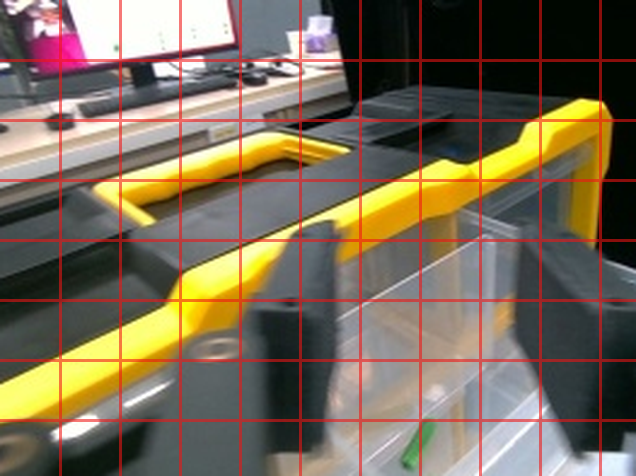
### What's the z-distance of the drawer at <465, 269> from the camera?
21.3 cm

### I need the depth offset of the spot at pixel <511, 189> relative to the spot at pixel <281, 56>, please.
-169.3 cm

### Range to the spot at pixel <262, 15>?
357.1 cm

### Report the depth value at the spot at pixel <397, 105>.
34.8 cm

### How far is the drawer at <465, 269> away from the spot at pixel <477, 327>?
3.3 cm

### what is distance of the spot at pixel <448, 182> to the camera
21.8 cm

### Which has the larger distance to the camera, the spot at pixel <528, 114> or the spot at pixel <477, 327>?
the spot at pixel <528, 114>

